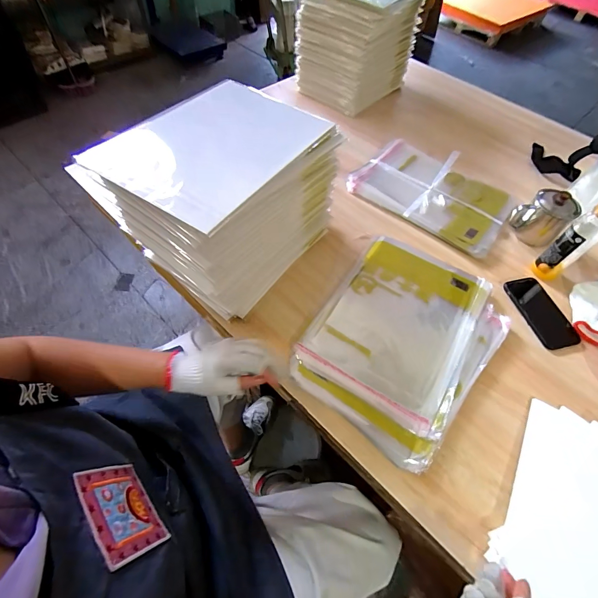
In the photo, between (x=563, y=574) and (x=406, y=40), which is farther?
(x=406, y=40)

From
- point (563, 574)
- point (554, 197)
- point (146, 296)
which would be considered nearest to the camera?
point (563, 574)

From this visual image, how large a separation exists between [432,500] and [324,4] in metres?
1.032

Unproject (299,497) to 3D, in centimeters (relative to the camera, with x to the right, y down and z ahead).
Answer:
(0.0, 35.3, 59.5)

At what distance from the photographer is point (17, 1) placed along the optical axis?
1758mm

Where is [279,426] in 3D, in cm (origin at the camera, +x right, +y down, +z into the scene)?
(-5.9, 39.2, 103.2)

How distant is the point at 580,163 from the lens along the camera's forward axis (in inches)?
32.21

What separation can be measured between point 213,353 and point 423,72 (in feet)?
3.685

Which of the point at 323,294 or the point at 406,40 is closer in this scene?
the point at 323,294

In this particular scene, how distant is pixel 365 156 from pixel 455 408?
0.686 meters

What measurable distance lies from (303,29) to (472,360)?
885mm

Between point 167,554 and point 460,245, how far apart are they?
691 mm

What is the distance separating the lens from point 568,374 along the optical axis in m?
0.570

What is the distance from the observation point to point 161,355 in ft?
1.534

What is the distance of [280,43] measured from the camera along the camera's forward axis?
7.558 ft

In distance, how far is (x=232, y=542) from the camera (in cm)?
46.9

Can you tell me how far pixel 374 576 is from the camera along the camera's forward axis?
1.686ft

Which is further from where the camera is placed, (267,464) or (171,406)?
(267,464)

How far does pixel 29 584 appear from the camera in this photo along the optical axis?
0.180 meters

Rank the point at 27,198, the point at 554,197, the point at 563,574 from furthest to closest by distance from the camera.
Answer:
1. the point at 27,198
2. the point at 554,197
3. the point at 563,574

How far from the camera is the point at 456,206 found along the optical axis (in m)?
0.768

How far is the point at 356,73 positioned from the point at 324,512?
3.294 feet

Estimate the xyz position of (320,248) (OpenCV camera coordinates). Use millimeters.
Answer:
(44, -104, 686)
